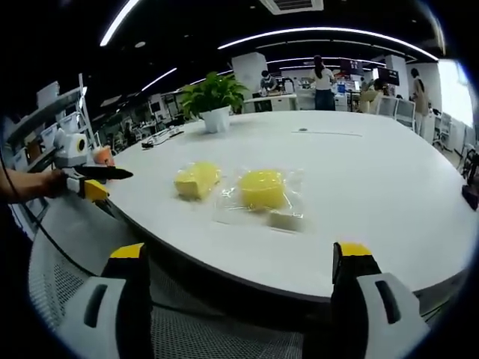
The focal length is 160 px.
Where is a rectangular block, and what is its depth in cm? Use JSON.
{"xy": [197, 179], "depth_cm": 30.7}
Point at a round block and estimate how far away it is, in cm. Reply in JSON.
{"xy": [262, 188], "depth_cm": 25.4}
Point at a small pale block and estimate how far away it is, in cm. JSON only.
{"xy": [287, 219], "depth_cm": 22.8}
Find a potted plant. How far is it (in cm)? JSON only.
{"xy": [213, 101], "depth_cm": 72.1}
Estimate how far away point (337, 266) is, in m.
0.071
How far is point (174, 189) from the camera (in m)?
0.374
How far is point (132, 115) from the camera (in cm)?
452.3
